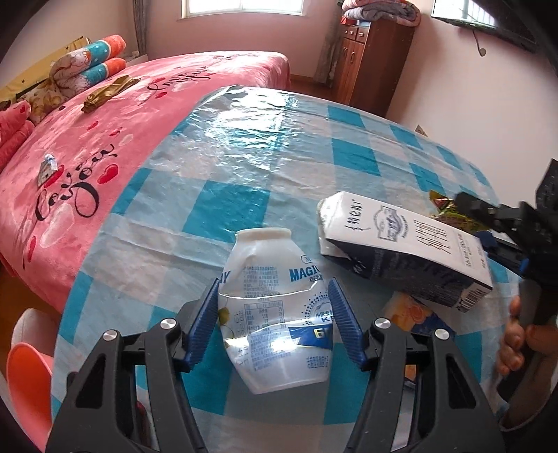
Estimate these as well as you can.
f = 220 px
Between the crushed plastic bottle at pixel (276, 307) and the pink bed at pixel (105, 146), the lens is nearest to the crushed plastic bottle.
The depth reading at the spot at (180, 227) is 145 millimeters.
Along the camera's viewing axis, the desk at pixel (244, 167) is 188 millimeters out.
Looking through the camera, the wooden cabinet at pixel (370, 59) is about 978 millimeters away.
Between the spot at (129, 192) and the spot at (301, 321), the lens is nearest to the spot at (301, 321).
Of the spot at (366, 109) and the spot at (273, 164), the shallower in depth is the spot at (273, 164).
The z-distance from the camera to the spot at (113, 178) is 309 millimeters.
